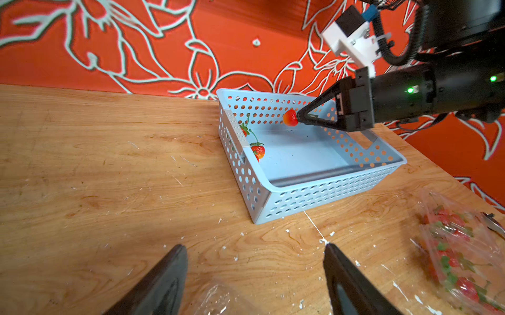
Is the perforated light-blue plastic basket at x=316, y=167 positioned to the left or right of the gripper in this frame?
Right
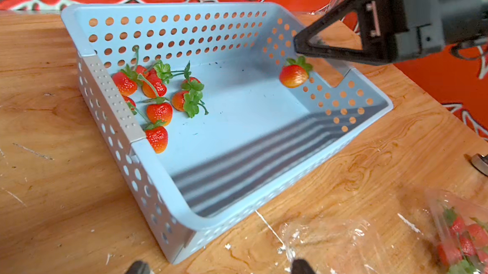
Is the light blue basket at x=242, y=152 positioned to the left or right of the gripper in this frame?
Right
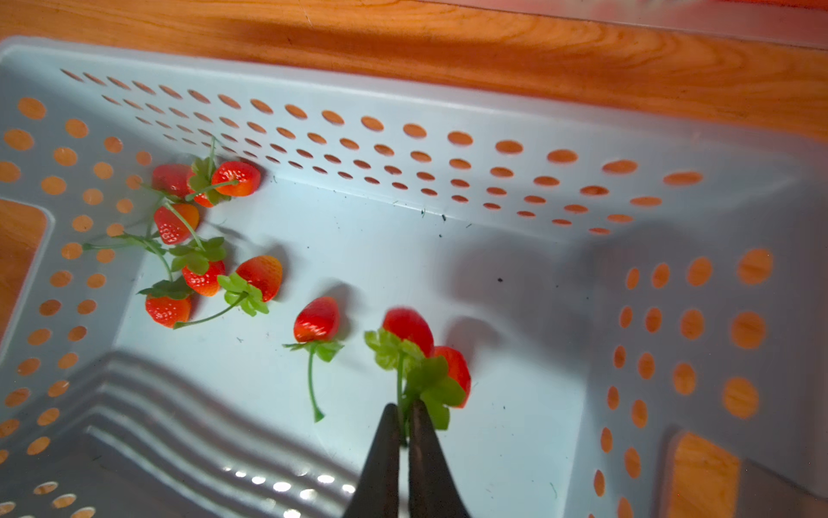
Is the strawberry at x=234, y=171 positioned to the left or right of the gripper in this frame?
Left
